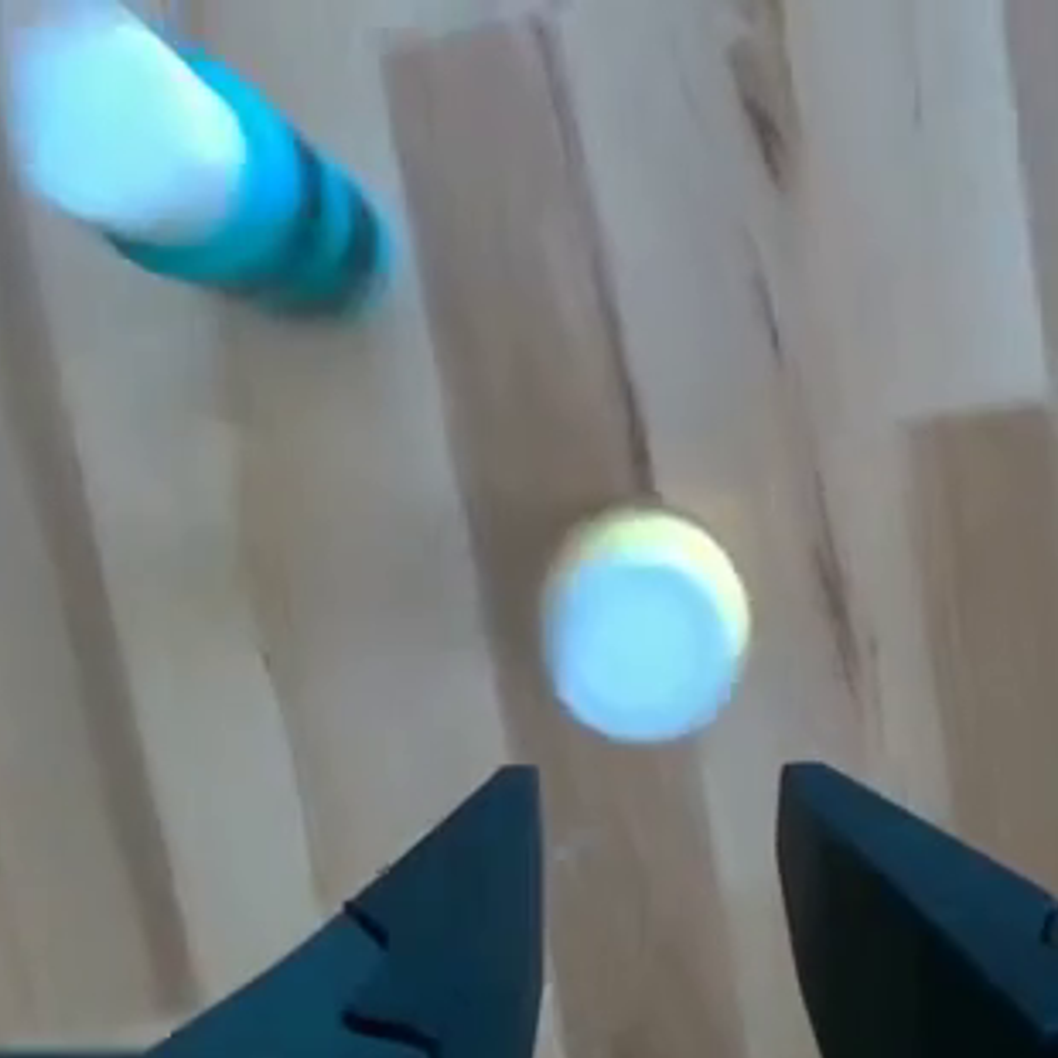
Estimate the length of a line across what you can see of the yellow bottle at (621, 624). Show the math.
True size ≈ 2.9 cm
Edges: (540, 624), (749, 624)
Apparent size = 749 - 540 = 209 px
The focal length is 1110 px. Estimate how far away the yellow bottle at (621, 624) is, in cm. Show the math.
Distance from the camera = focal length × true size / apparent size = 1110 × 2.9 / 209 = 15.4 cm
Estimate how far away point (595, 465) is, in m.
0.248
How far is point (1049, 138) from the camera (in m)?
0.232
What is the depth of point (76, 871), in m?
0.271
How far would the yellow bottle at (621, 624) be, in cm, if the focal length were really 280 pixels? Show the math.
Distance from the camera = focal length × true size / apparent size = 280 × 2.9 / 209 = 3.9 cm
